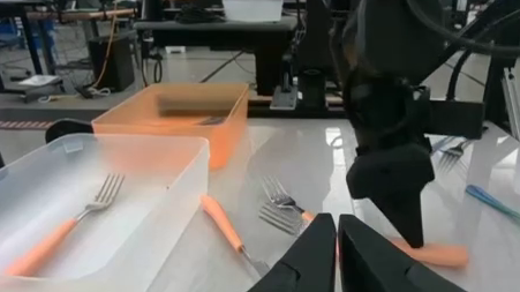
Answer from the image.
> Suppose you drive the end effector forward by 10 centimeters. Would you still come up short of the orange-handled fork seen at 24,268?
yes
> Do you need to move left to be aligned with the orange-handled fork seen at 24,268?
yes
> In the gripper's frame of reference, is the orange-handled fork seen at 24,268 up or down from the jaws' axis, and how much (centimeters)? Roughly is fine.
Jog 14 centimeters down.
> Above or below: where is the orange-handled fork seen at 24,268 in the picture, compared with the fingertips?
In the picture, the orange-handled fork seen at 24,268 is below the fingertips.
